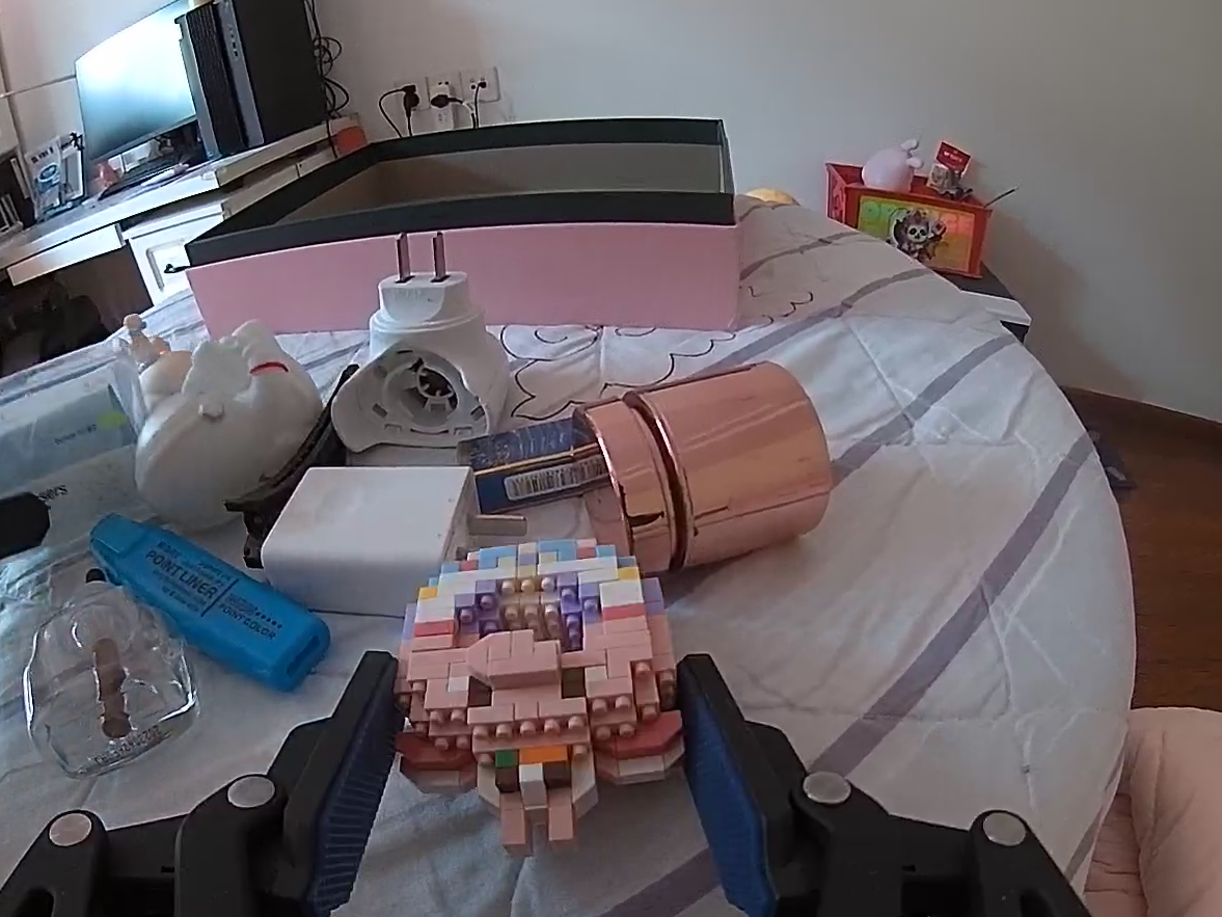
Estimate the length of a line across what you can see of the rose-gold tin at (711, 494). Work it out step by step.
Real span ≈ 4.3 cm
Endpoints: (686, 380), (726, 558)
Span in the image = sqrt((726 - 686)^2 + (558 - 380)^2) = 182 px
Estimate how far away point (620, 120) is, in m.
0.401
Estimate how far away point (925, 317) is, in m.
0.245
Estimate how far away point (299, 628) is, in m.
0.142
